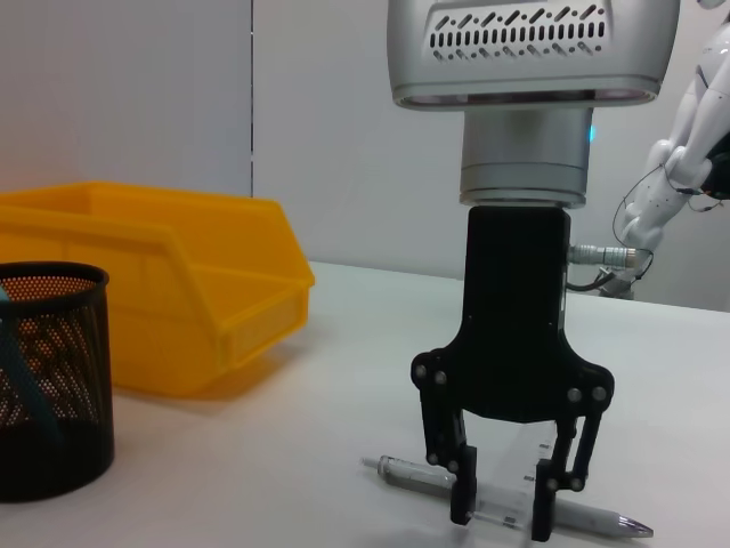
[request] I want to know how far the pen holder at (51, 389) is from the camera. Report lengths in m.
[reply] approximately 0.347 m
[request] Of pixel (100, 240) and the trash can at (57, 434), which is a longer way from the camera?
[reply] pixel (100, 240)
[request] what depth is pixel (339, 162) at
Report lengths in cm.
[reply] approximately 85.2 cm
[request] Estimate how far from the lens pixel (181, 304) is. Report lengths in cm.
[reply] approximately 44.0 cm
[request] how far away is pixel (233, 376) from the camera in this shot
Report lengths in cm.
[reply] approximately 51.6 cm
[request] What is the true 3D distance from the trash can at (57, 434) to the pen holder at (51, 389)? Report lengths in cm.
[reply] approximately 2.4 cm
